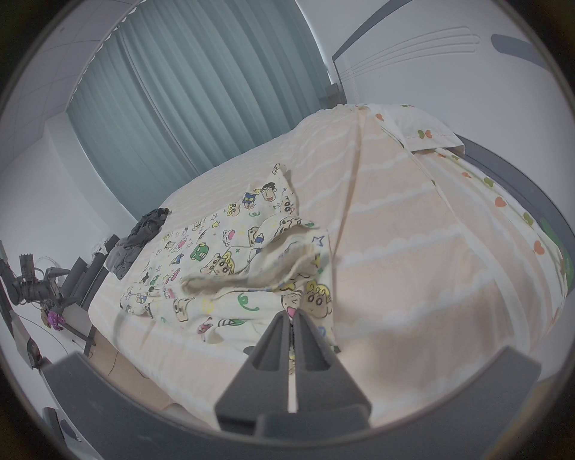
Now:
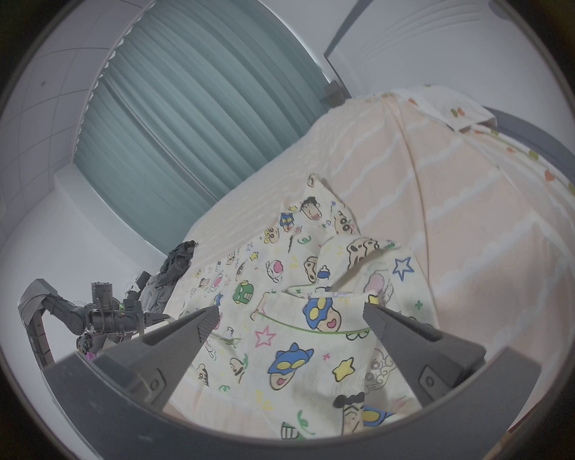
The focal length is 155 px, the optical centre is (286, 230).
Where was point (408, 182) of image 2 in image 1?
[344, 181]
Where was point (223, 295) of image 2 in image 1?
[183, 255]
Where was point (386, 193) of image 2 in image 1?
[326, 187]
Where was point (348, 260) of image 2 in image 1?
[277, 230]
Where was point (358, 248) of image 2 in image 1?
[286, 222]
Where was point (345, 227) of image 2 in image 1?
[287, 209]
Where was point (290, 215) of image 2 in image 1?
[253, 195]
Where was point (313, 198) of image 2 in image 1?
[272, 183]
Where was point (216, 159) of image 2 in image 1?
[205, 134]
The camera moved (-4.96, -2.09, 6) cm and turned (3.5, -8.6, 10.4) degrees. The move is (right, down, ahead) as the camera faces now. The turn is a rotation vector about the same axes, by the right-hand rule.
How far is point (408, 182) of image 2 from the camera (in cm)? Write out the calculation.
Match in image 1: (344, 181)
Lens distortion: too large to triangulate
Depth by eye ~ 17.2 cm
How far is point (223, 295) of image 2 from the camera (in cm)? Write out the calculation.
Match in image 1: (183, 255)
Lens distortion: too large to triangulate
Depth by eye ~ 33.3 cm
